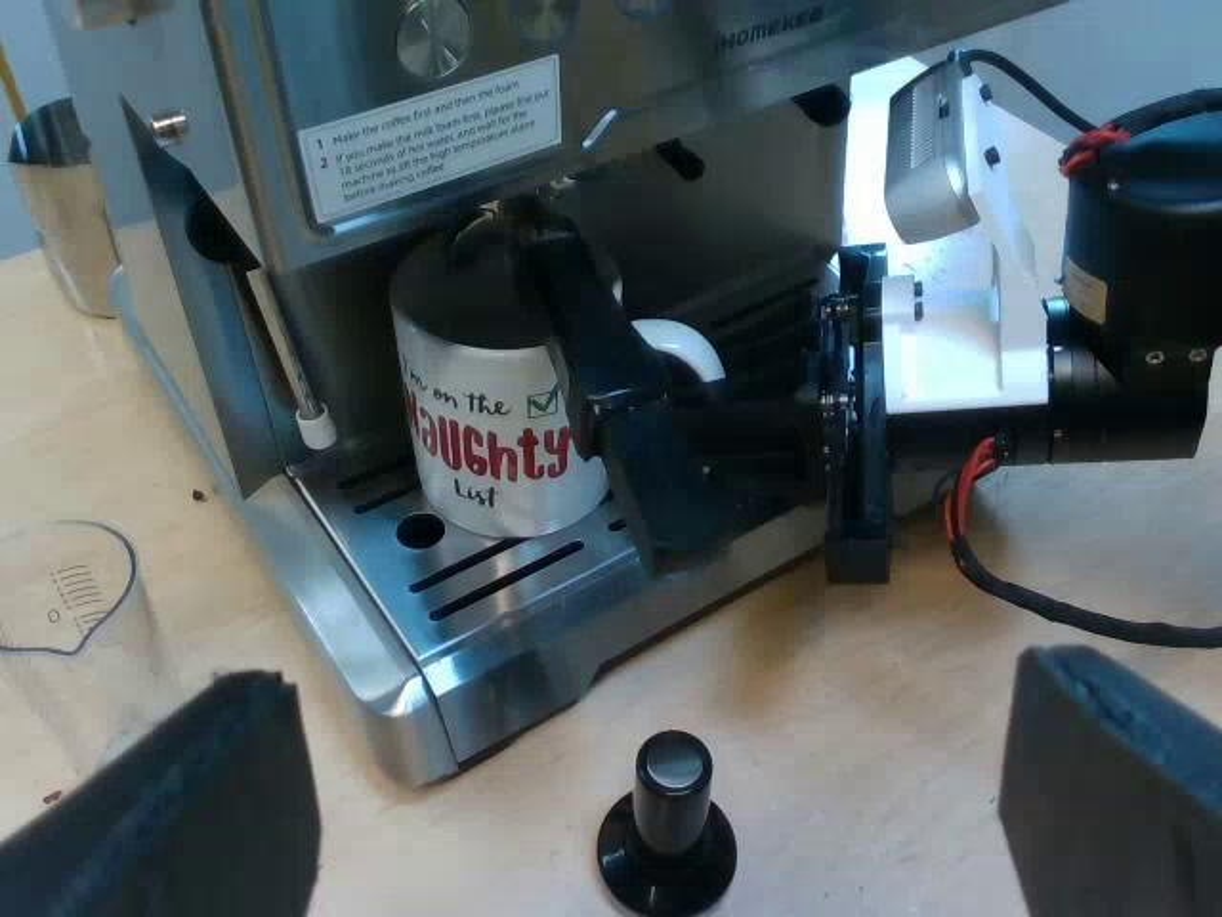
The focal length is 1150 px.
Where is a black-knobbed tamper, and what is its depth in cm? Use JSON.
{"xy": [667, 820], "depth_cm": 37.3}
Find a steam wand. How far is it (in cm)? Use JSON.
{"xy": [294, 363], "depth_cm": 41.9}
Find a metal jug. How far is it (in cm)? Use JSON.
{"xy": [69, 199], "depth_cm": 56.4}
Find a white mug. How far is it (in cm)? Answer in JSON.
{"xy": [485, 413], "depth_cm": 40.1}
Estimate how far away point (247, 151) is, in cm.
26.0
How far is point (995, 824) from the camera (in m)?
0.431
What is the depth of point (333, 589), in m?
0.433
